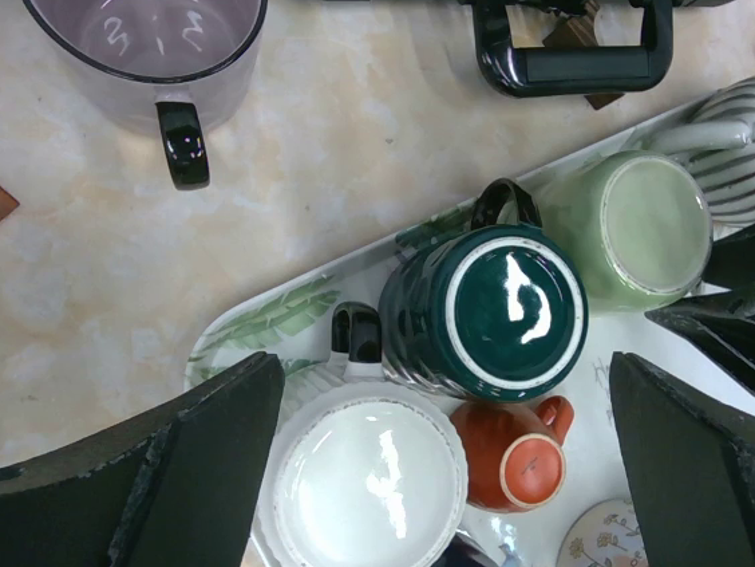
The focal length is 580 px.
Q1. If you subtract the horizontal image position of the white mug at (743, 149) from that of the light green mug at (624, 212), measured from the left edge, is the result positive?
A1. no

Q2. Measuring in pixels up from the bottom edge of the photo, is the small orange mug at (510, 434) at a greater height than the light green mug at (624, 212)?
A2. no

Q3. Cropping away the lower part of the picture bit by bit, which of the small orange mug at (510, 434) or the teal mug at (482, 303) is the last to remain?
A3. the teal mug

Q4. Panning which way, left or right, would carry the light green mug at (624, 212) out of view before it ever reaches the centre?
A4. left

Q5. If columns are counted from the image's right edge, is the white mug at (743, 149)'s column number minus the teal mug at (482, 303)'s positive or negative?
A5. negative

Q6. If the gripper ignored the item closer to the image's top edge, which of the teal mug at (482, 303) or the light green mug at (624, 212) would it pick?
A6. the teal mug

